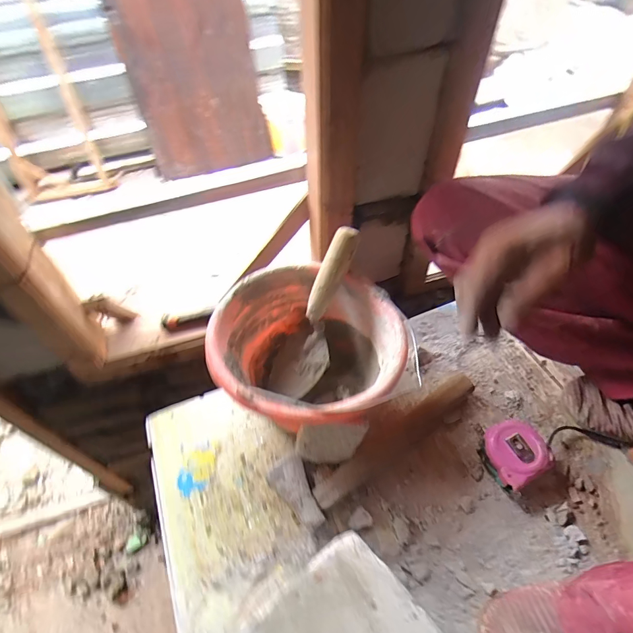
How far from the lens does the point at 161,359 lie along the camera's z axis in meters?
0.682

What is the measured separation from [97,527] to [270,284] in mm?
1119

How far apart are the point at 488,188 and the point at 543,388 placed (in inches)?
13.26

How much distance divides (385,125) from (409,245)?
0.811ft

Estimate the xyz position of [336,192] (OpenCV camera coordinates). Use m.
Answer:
(0.029, -0.180, 0.536)

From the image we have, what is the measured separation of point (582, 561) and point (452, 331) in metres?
0.344

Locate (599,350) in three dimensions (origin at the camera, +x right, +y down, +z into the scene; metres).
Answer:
(0.361, 0.043, 0.471)

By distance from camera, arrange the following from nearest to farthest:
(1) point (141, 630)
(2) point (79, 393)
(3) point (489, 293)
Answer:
(3) point (489, 293)
(2) point (79, 393)
(1) point (141, 630)

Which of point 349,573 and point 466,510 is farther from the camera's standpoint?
point 466,510

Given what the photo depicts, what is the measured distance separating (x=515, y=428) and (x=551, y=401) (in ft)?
0.402

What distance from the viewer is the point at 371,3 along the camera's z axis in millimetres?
382

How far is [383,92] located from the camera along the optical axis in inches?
18.57

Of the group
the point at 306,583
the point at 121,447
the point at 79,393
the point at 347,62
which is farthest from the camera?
the point at 121,447

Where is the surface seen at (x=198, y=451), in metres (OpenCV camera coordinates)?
(-0.167, 0.192, 0.524)

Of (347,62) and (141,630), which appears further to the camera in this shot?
(141,630)

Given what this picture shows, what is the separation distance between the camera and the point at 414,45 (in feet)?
1.453

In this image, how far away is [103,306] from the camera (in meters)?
0.644

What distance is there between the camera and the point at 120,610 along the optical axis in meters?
1.035

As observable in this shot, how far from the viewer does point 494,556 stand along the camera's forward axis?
439 mm

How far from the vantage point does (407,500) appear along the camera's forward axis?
479mm

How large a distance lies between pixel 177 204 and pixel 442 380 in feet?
1.664

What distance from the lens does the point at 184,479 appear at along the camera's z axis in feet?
1.673

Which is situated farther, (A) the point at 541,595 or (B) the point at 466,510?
(B) the point at 466,510
